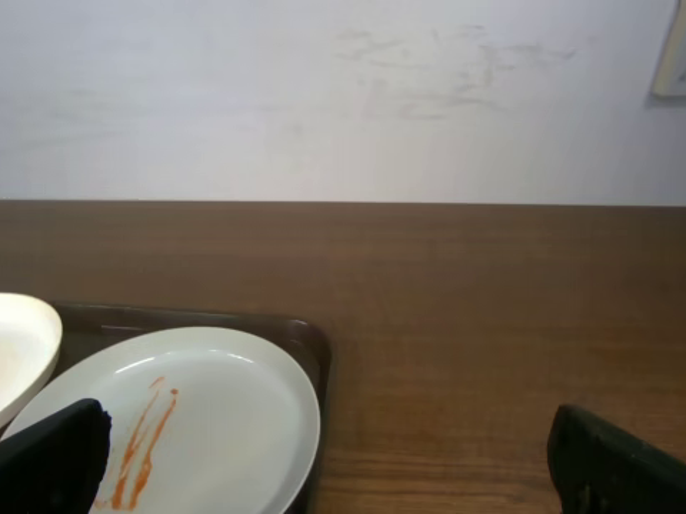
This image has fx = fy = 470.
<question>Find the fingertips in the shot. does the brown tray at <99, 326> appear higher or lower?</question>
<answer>Higher.</answer>
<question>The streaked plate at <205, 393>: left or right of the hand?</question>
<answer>Left.</answer>
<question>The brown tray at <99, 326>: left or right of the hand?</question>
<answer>Left.</answer>
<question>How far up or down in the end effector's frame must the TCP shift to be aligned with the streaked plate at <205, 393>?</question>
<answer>Down: 6.0 in.</answer>
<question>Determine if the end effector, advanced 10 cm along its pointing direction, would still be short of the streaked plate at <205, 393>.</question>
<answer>Yes.</answer>
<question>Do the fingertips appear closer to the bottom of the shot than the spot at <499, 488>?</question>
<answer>No.</answer>
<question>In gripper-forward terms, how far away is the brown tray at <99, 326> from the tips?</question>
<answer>~10.4 in.</answer>
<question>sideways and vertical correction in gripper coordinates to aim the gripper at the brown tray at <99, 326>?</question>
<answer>Left: 7.8 in; down: 5.9 in.</answer>
